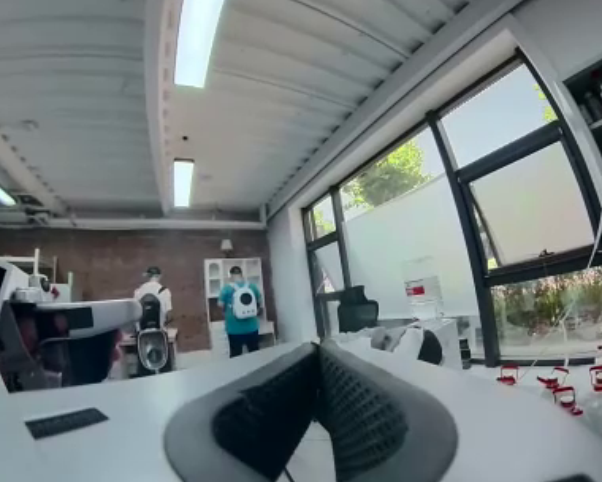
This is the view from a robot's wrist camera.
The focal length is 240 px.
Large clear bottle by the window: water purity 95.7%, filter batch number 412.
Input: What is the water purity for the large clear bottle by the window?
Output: 95.7%
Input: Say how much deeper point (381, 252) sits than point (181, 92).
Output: 3.2 feet
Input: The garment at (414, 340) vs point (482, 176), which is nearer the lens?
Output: the garment at (414, 340)
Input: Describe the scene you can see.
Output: You are in a bright indoor space with a ribbed white ceiling, strip lights and large dark-framed windows along the right side. Two people stand with their backs to you near a brownish wall and a white shelf unit. There are white surfaces in the foreground, and several red-and-clear items sit on the right.
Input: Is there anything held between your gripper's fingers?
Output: No, nothing is visible between your gripper's fingers.
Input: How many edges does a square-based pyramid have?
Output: Eight edges
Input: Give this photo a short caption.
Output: Bright workspace with large windows
